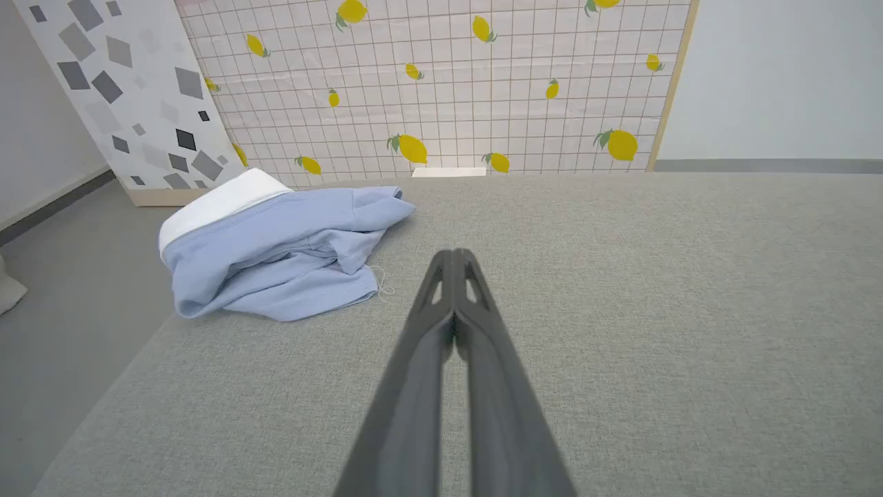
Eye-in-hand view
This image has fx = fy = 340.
Relative to the camera, the garment at (271, 263) sits at a depth of 31 cm.
In reality, the garment at (271, 263) is 12 cm wide.
